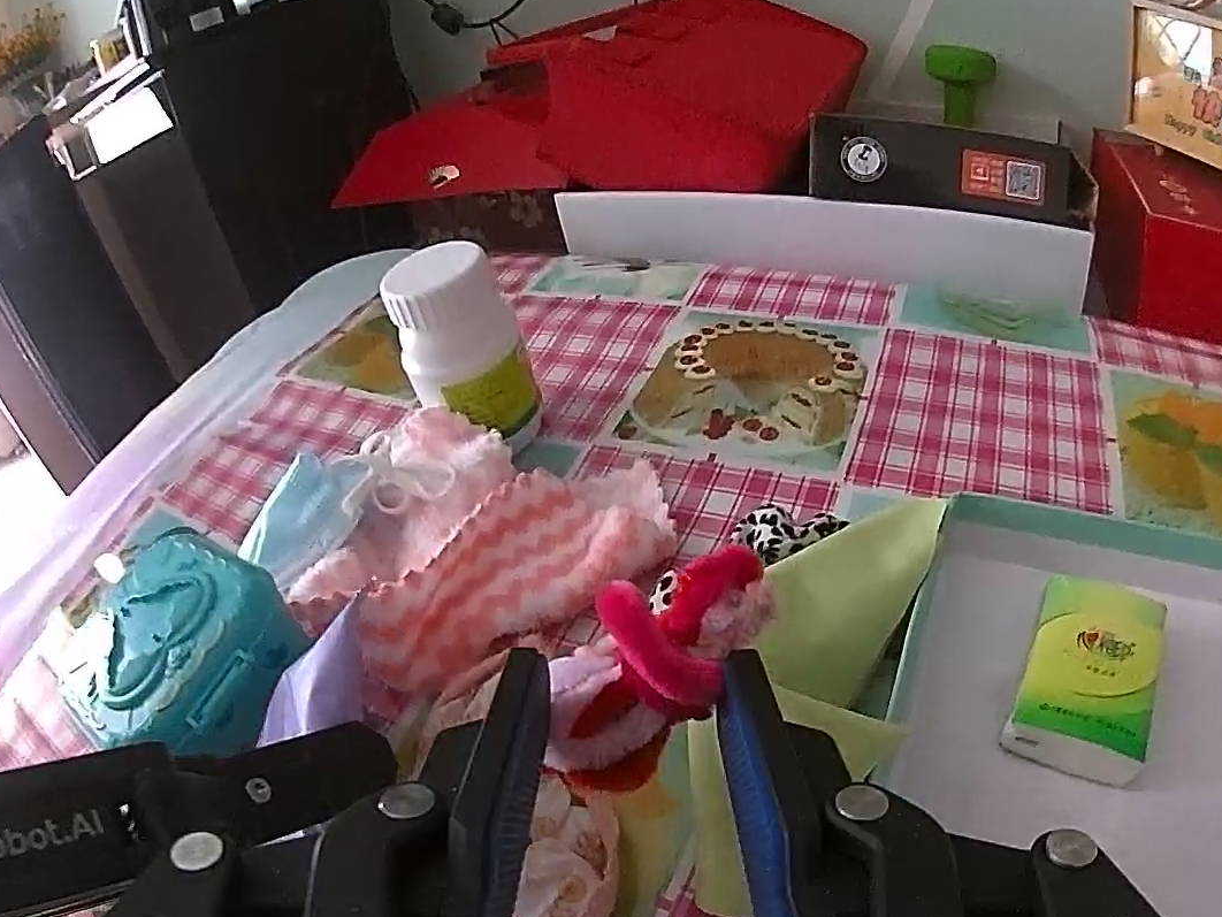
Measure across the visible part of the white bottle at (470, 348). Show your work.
Real size ≈ 5.7 cm
Opposite edges: (404, 371), (519, 332)
Size in pixels = √((519 − 404)² + (371 − 332)²) = 121 px
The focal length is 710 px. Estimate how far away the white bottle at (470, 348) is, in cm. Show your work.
Depth = focal length × real size ÷ size in pixels = 710 × 5.7 ÷ 121 = 33.4 cm
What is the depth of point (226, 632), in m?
0.181
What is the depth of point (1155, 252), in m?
0.366
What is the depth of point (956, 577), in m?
0.243
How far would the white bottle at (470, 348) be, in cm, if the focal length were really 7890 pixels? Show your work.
Depth = focal length × real size ÷ size in pixels = 7890 × 5.7 ÷ 121 = 371.7 cm
